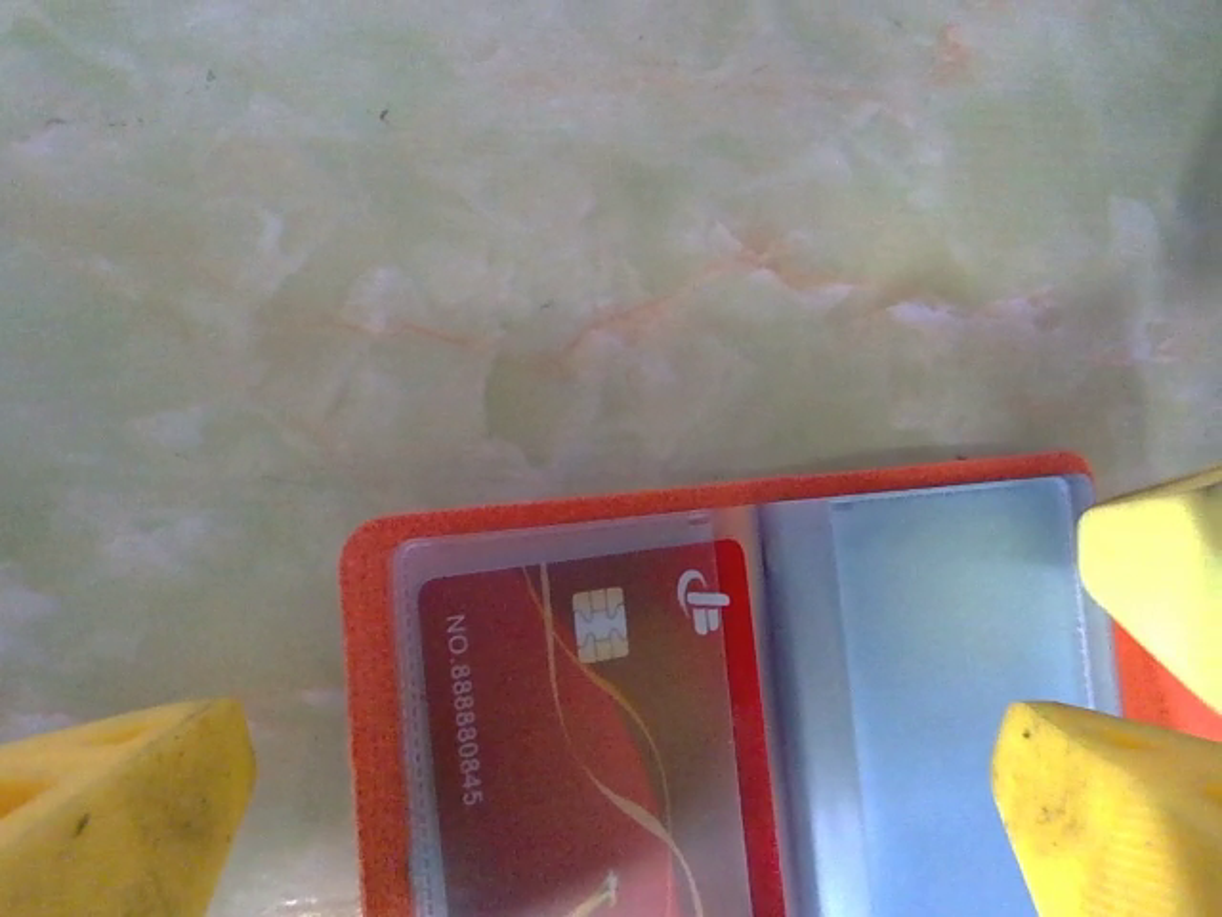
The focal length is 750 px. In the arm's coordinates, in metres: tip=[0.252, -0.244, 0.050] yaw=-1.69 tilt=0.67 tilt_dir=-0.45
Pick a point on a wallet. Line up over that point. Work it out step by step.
Wallet: pixel (573, 530)
Where the gripper would land: (583, 664)
Gap right in the picture ≈ -0.002 m
Gap up in the picture ≈ 0.021 m
Picture right, in the arm's axes = (cos(yaw), sin(yaw)) = (cos(-1.69), sin(-1.69)) = (-0.119, -0.993)
Picture up, in the arm's axes = (-sin(yaw), cos(yaw)) = (0.993, -0.119)
Move = gap right * picture right + gap up * picture up = -0.002 * (-0.119, -0.993) + 0.021 * (0.993, -0.119) = (0.021, -0.001) m
Target = tip + move = (0.252, -0.244) + (0.021, -0.001) = (0.273, -0.245) m
Distance to move = sqrt(0.021^2 + (-0.001)^2) = 0.021 m
Lined up already (within 0.02 m)? 0.021 >= 0.02, so no
